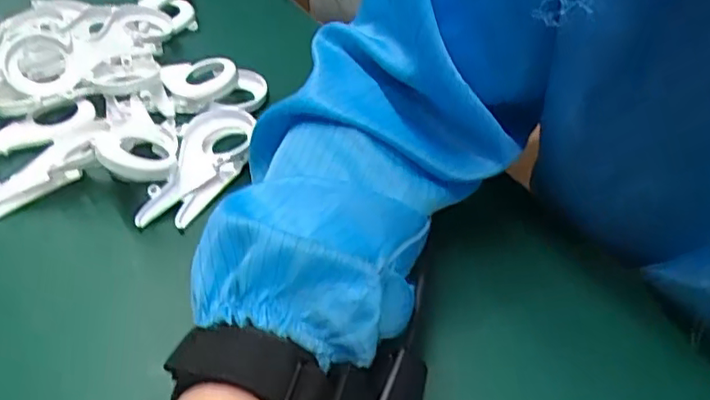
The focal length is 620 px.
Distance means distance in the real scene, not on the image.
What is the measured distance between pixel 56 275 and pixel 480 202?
0.770 feet

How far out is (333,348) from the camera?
0.24m

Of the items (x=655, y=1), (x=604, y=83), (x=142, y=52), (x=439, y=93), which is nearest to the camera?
(x=655, y=1)

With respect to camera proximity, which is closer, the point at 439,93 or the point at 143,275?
the point at 439,93

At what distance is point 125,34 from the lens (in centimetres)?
47.6

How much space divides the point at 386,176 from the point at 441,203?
40mm

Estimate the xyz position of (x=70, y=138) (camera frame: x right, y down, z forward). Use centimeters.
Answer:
(-17.4, -3.7, 38.2)

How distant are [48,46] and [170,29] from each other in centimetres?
10.4

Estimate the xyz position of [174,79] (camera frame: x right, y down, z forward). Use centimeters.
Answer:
(-12.5, -8.3, 42.9)

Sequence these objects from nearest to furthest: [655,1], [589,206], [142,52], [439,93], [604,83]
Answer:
1. [655,1]
2. [604,83]
3. [439,93]
4. [589,206]
5. [142,52]

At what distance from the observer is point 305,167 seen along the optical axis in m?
0.28

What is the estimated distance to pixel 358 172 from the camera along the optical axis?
28.2 cm

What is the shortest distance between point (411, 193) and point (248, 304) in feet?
0.32

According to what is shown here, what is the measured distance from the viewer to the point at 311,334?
0.778 ft

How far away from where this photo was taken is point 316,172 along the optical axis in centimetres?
28.2

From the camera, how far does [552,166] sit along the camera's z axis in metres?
0.33

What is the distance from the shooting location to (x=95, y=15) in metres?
0.47

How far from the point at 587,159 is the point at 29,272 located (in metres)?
0.30

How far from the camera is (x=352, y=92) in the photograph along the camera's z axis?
30.6 centimetres

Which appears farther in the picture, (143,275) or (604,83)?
(143,275)

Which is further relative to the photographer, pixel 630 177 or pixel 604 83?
pixel 630 177

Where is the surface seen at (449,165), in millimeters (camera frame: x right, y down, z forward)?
(46, -16, 302)

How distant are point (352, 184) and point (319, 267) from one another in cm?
5.4
